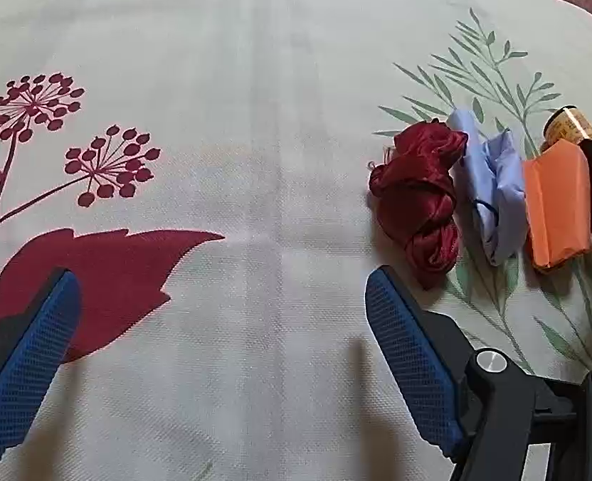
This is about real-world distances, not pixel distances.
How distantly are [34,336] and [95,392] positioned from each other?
0.04 m

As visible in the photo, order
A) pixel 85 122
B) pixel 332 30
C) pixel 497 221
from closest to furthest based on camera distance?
pixel 497 221, pixel 85 122, pixel 332 30

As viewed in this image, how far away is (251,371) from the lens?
0.12 m

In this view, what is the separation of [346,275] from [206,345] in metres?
0.05

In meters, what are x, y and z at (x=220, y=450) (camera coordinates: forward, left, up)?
(0.111, 0.018, -0.059)

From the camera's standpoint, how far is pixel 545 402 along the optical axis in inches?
3.04

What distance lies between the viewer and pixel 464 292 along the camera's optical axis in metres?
0.14

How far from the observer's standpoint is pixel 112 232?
14.5 centimetres

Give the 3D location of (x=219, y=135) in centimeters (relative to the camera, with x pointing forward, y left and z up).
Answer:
(17.6, 3.1, 4.3)

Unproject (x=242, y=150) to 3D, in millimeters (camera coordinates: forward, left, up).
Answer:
(172, 21, 36)

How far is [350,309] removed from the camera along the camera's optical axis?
0.14 m

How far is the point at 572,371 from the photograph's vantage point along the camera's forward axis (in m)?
0.13

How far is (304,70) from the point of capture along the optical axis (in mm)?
206

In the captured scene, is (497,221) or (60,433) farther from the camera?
(497,221)

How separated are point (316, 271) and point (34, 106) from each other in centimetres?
15.3

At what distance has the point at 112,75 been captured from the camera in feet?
0.64

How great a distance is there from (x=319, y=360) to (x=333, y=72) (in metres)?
0.14

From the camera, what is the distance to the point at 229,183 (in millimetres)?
162

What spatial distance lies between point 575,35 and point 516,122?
0.554 feet

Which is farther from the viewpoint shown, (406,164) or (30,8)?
(30,8)

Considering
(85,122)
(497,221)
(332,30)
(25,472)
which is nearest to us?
(25,472)

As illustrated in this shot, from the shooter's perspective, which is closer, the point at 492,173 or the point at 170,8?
the point at 492,173

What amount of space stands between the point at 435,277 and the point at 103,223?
4.57 inches
